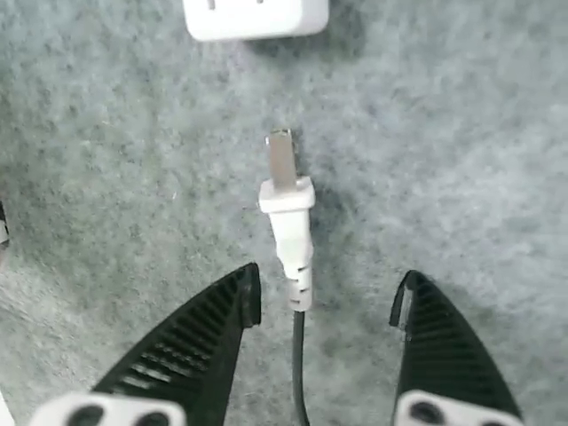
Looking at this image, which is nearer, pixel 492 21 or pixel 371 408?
pixel 492 21

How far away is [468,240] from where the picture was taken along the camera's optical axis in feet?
0.35

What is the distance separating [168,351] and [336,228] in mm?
59

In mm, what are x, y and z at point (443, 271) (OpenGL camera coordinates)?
(43, -16, -114)

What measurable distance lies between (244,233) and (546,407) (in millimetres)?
107

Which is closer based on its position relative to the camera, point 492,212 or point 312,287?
point 492,212

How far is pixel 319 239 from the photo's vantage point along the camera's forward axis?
0.13 metres

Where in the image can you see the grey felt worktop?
[461,134]

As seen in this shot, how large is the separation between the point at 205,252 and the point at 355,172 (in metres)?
0.07

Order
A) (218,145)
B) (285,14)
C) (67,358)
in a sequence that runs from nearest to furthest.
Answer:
1. (285,14)
2. (218,145)
3. (67,358)

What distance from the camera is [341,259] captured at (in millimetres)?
126

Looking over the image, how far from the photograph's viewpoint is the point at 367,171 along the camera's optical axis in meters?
0.11

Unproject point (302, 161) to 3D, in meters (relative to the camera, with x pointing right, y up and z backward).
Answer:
(0.003, 0.015, -0.118)

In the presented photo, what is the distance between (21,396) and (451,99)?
337 millimetres

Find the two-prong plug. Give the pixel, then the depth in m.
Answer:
(286, 209), 0.114 m

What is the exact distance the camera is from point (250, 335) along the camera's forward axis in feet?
0.52

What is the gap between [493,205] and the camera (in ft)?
0.33

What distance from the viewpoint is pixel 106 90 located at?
13.8cm

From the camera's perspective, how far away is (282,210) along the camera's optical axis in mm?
114
